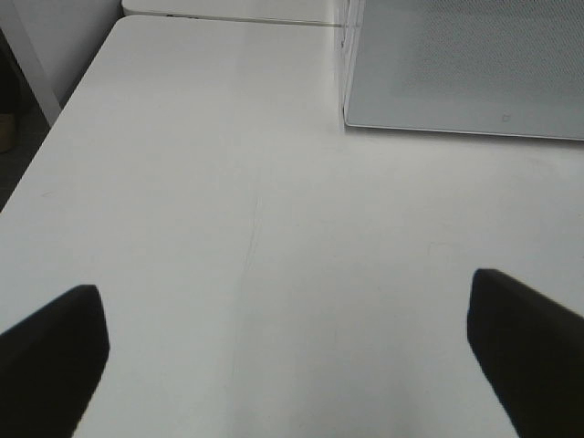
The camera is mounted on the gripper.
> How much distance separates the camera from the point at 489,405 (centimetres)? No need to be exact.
36 centimetres from the camera.
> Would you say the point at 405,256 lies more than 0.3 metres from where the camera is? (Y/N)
Y
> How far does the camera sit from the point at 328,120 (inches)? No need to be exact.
It's about 23 inches away.
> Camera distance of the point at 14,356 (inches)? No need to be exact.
3 inches.
